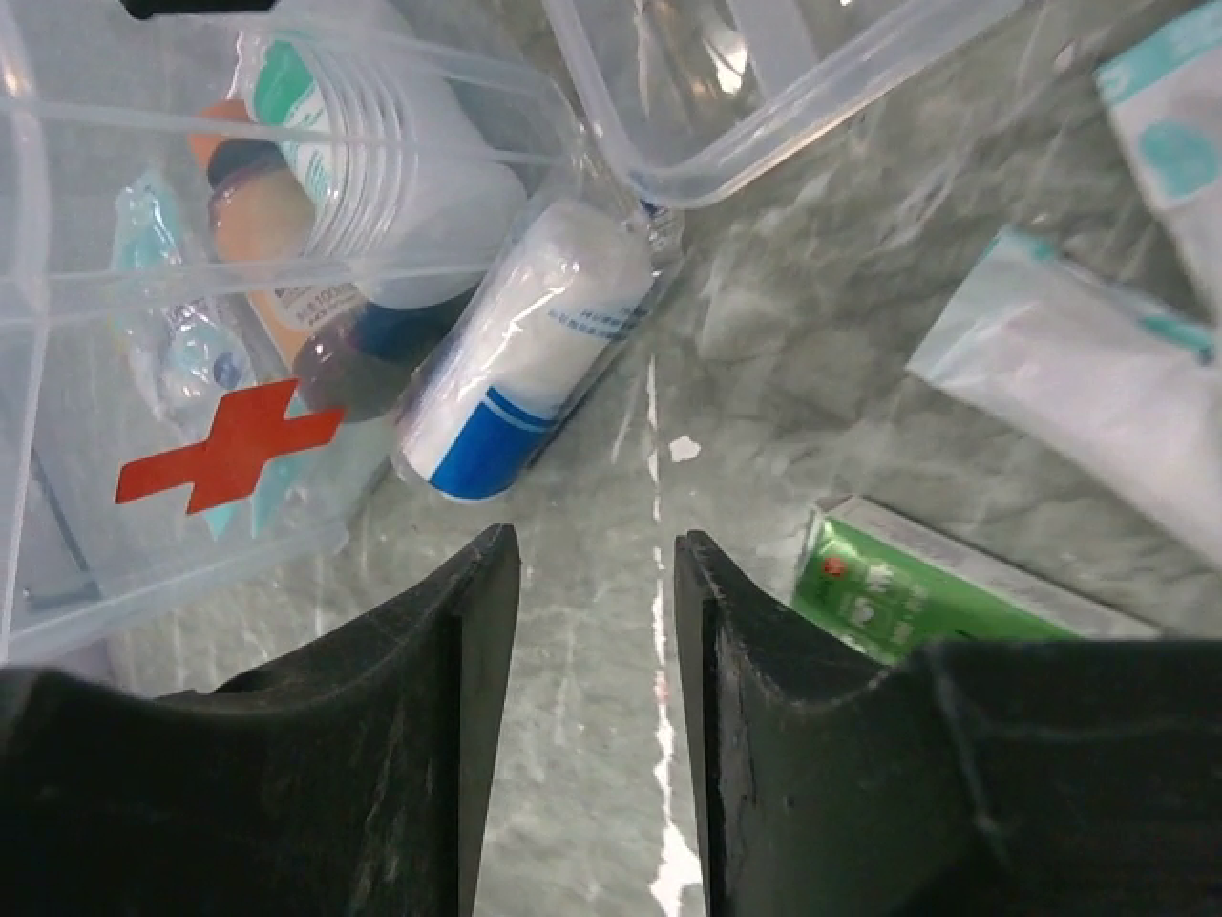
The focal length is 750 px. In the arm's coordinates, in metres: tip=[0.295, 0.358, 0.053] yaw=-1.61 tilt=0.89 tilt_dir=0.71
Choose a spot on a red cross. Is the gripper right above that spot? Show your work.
Red cross: pixel (249, 434)
Going straight down, the gripper lands at: (720, 488)
Gap right in the image ≈ -0.102 m
Gap up in the image ≈ 0.008 m
Image right, in the arm's axes = (cos(yaw), sin(yaw)) = (cos(-1.61), sin(-1.61)) = (-0.039, -0.999)
Image up, in the arm's axes = (-sin(yaw), cos(yaw)) = (0.999, -0.039)
Move = gap right · image right + gap up · image up = -0.102 · (-0.039, -0.999) + 0.008 · (0.999, -0.039) = (0.012, 0.102) m
Goal = tip + move = (0.295, 0.358) + (0.012, 0.102) = (0.307, 0.460) m
Distance to move = √(0.012² + 0.102²) = 0.103 m
Lined up (within 0.02 m)? 0.103 ≥ 0.02, so no
